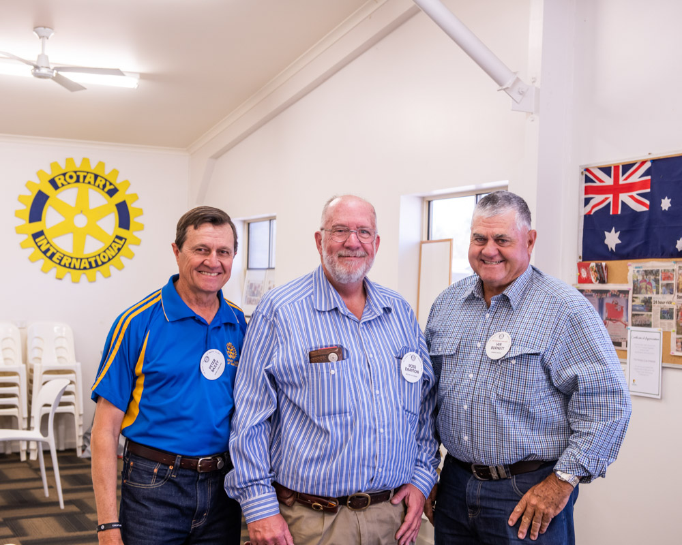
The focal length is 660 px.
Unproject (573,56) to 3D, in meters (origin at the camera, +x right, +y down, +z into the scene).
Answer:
(1.05, -0.97, 2.99)

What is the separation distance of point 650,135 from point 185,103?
14.1 ft

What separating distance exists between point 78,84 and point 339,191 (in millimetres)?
2012

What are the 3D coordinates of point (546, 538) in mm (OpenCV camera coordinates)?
(567, 734, 1830)

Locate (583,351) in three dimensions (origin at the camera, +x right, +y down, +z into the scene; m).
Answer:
(0.66, 0.21, 1.81)

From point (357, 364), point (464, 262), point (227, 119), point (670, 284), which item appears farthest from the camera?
point (227, 119)

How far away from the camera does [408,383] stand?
6.31 ft

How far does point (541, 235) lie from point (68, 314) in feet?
18.8

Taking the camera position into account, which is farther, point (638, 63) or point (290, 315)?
point (638, 63)

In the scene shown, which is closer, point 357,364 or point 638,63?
point 357,364

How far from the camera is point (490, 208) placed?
6.42 ft

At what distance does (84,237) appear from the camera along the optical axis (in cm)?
721

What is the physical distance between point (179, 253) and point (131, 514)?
0.75m

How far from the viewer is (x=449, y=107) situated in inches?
141

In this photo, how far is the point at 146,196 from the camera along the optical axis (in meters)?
7.56

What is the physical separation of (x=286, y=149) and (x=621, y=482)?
3.63 meters

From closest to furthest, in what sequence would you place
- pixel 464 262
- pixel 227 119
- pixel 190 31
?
pixel 464 262 < pixel 190 31 < pixel 227 119

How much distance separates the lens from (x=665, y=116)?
2.60m

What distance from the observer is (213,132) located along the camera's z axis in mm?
6793

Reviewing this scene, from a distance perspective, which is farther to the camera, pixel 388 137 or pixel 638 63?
pixel 388 137

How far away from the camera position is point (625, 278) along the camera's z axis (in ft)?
9.09

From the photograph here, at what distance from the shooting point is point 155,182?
7.61m

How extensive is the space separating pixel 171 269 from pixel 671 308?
5989mm
